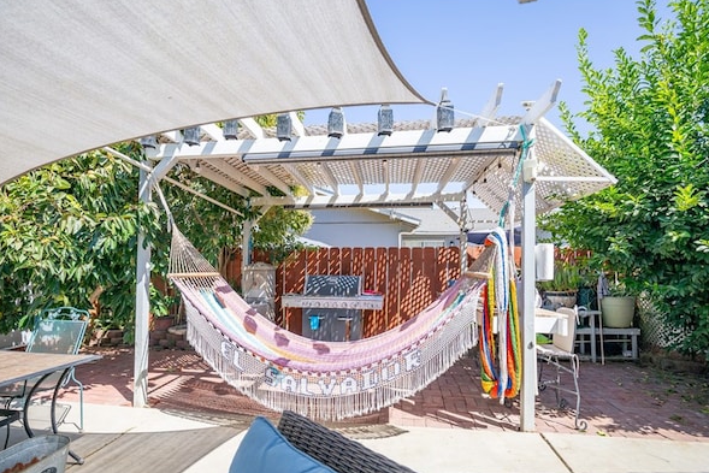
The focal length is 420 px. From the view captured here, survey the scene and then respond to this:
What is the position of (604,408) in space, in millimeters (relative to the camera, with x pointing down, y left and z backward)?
(1435, -2084, -3581)

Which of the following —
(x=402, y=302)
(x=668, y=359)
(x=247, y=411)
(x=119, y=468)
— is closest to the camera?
(x=119, y=468)

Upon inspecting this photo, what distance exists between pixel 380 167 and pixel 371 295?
175 cm

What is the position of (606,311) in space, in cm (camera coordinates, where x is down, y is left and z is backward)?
(93, -313, -537)

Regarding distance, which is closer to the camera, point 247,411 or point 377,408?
point 377,408

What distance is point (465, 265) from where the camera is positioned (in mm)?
5946

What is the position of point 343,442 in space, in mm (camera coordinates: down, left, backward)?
(552, 29, -1132)

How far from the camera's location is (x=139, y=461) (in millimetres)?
2471

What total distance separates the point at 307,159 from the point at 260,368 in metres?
1.66

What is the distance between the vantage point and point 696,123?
12.0 ft

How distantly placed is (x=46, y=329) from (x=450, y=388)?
3.51 metres

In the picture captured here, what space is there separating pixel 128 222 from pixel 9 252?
0.91 m

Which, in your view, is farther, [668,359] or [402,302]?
[402,302]

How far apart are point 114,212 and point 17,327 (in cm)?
141

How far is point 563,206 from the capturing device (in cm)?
453

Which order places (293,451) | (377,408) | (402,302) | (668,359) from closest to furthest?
(293,451), (377,408), (668,359), (402,302)

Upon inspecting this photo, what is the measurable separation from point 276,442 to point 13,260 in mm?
3290

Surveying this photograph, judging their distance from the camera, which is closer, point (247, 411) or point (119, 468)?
point (119, 468)

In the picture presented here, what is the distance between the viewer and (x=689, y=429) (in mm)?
3151

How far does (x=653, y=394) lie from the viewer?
3998 mm

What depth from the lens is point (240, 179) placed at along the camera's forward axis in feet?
15.9

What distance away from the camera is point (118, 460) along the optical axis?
2.48m

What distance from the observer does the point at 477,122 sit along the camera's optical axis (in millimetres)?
3236
